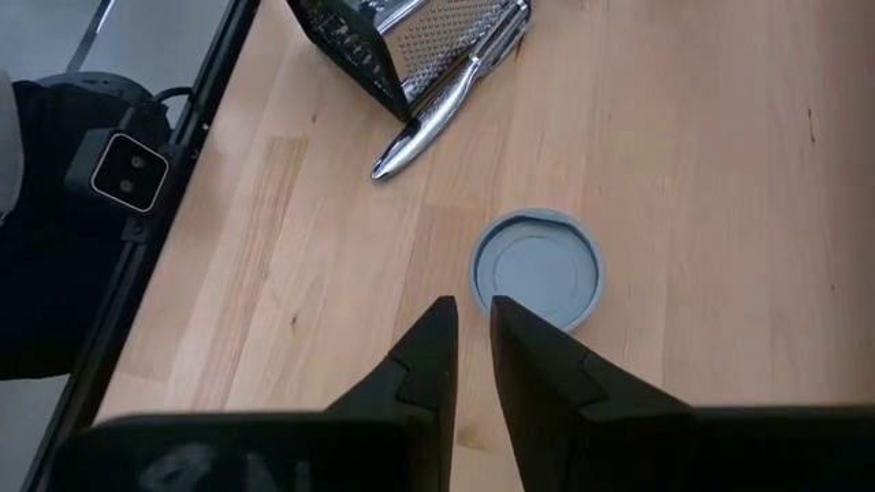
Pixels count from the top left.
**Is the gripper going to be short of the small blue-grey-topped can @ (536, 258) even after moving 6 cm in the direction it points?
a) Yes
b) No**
a

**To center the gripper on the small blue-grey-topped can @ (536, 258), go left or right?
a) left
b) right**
b

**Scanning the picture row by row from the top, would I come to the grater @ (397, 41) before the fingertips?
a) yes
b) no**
a

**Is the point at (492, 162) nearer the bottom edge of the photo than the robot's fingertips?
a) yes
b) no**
b

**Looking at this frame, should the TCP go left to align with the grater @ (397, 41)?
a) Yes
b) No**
a

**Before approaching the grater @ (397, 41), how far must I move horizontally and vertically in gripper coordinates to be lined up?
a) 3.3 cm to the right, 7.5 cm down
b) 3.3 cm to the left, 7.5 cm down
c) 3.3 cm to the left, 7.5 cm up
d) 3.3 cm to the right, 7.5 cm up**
c

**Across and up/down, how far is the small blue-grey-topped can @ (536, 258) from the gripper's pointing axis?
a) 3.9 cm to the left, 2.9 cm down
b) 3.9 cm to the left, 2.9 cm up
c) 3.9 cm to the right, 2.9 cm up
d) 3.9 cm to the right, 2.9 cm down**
d

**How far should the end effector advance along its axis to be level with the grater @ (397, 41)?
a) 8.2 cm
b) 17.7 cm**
b

